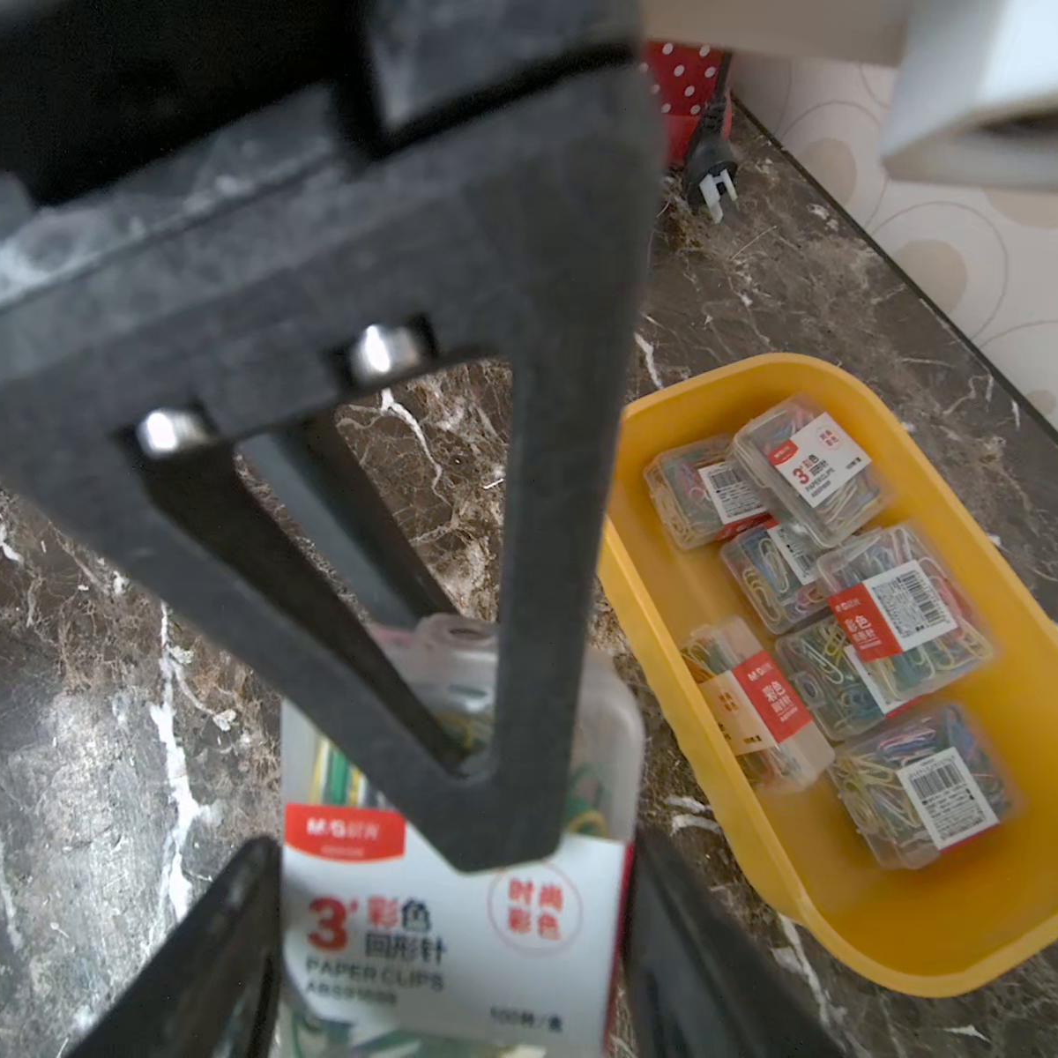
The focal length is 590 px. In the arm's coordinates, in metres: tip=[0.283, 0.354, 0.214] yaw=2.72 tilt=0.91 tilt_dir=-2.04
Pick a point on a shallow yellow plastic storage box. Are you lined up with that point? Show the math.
Shallow yellow plastic storage box: at (1039, 927)
Where the gripper would land if lowered vertically: (457, 863)
Error right in the image ≈ 0.218 m
Error up in the image ≈ -0.025 m
Image right, in the arm's axes = (cos(yaw), sin(yaw)) = (cos(2.72), sin(2.72)) = (-0.912, 0.409)
Image up, in the arm's axes = (-sin(yaw), cos(yaw)) = (-0.409, -0.912)
Move = error right × image right + error up × image up = 0.218 × (-0.912, 0.409) + (-0.025) × (-0.409, -0.912) = (-0.189, 0.112) m
Goal = tip + move = (0.283, 0.354) + (-0.189, 0.112) = (0.094, 0.466) m
Length of the move = √((-0.189)² + 0.112²) = 0.220 m
Lined up (within 0.02 m)? 0.220 ≥ 0.02, so no
